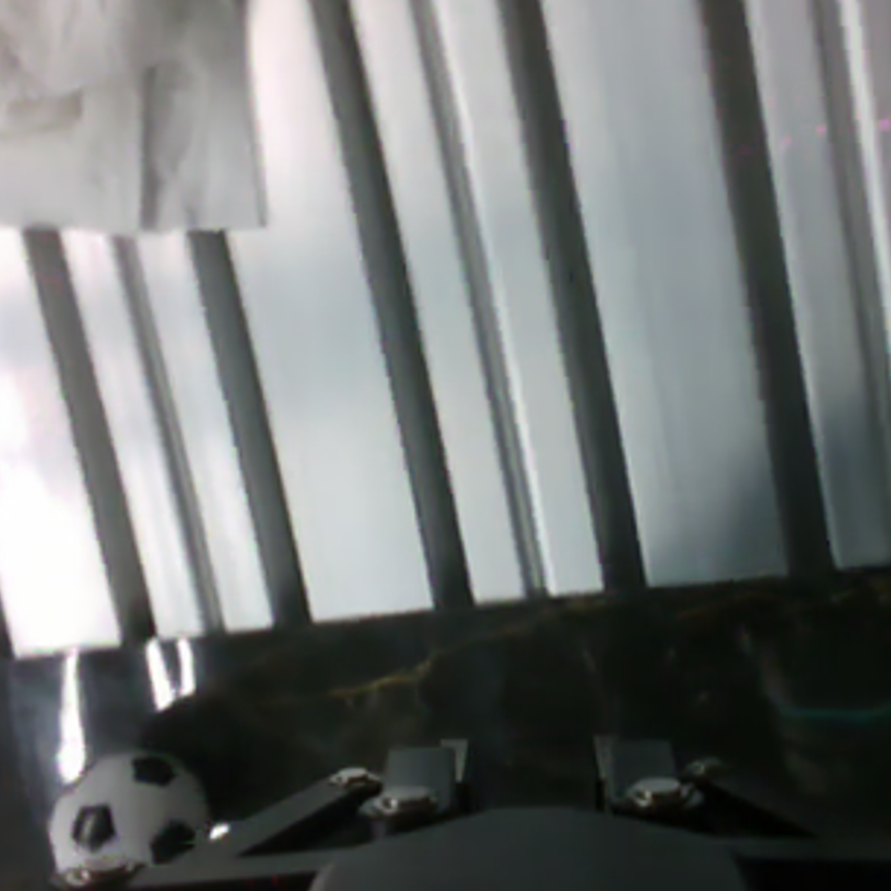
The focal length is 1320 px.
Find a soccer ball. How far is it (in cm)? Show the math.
Position in the image: (132, 804)
Opposite edges: (52, 812), (204, 806)
Apparent size = √((204 − 52)² + (812 − 806)²) = 152 px
Real size ≈ 3.3 cm
Depth = focal length × real size / apparent size = 1320 × 3.3 / 152 = 28.7 cm
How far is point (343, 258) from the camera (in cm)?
28.5
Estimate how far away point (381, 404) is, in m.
0.290
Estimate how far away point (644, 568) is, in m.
0.284
